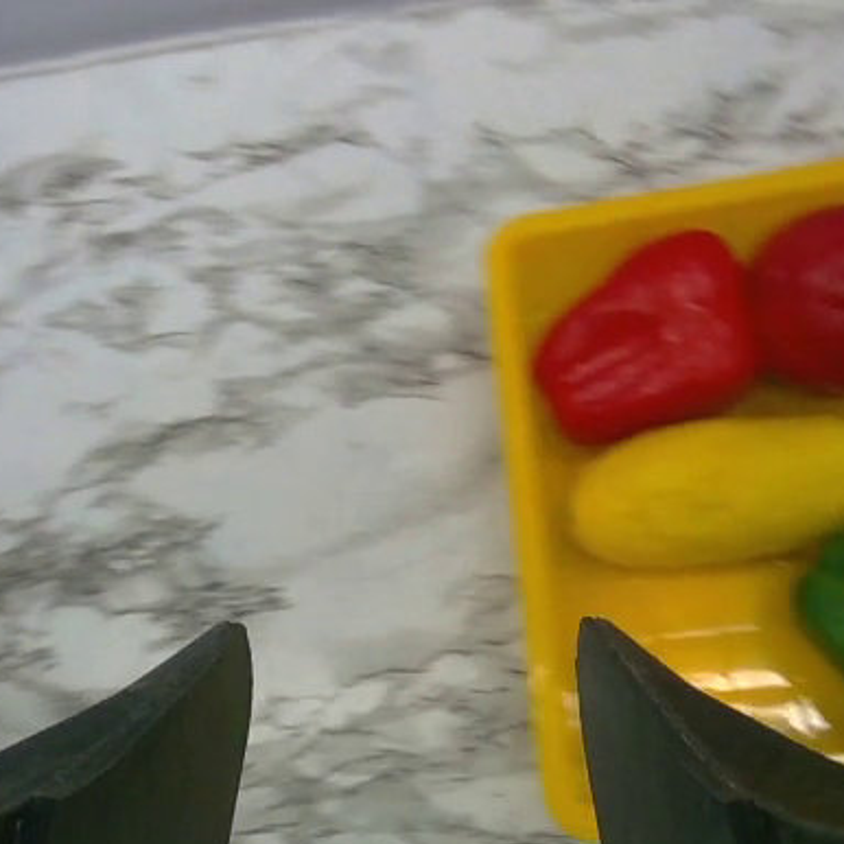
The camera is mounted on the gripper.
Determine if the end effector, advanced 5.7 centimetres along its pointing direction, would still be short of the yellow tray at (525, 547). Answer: yes
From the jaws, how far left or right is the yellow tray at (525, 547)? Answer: 1.5 inches to the right
